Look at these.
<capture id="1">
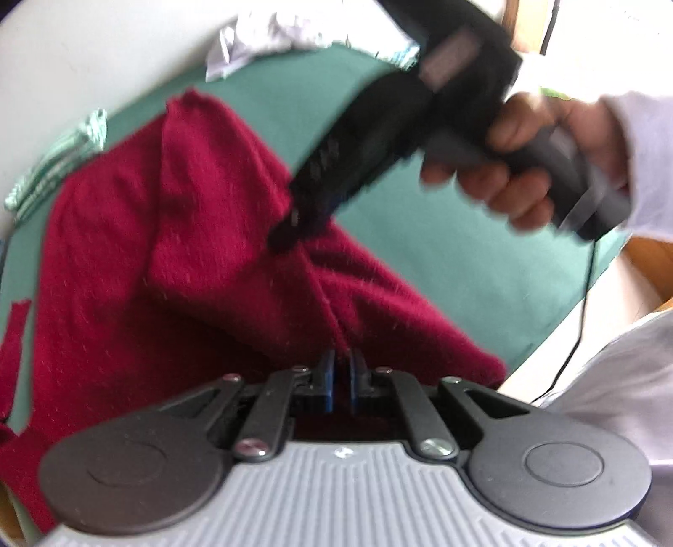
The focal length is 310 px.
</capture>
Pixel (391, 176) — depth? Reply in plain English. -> 29.9 cm or so.
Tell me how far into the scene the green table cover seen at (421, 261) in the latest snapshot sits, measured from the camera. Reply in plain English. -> Estimated at 25.4 cm.
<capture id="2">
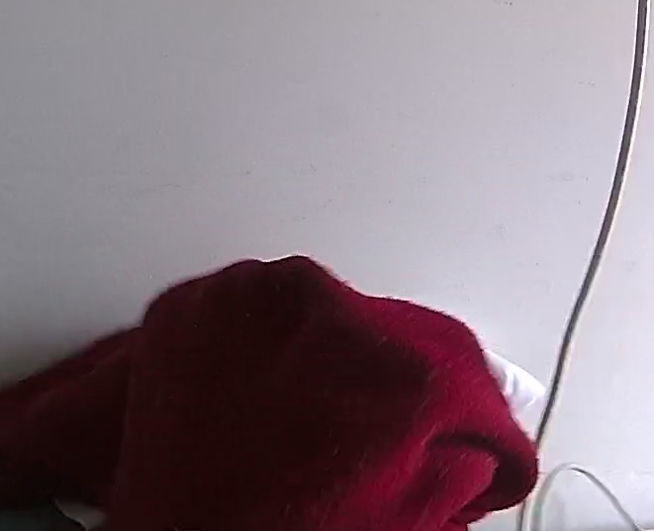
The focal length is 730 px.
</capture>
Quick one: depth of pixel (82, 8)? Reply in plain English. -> 49.5 cm.
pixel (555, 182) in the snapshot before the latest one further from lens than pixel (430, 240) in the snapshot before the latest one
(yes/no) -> no
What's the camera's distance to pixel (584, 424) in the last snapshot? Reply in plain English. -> The camera is 64.0 cm from pixel (584, 424) in the last snapshot.
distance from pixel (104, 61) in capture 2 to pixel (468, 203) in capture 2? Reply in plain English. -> approx 29.0 cm
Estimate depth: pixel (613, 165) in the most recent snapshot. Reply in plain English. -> About 57.3 cm from the camera.
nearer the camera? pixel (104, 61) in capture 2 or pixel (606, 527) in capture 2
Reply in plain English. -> Pixel (104, 61) in capture 2 is in front.
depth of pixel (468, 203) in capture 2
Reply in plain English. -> 57.0 cm.
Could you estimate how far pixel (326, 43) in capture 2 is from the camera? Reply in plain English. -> Pixel (326, 43) in capture 2 sits about 52.4 cm away.
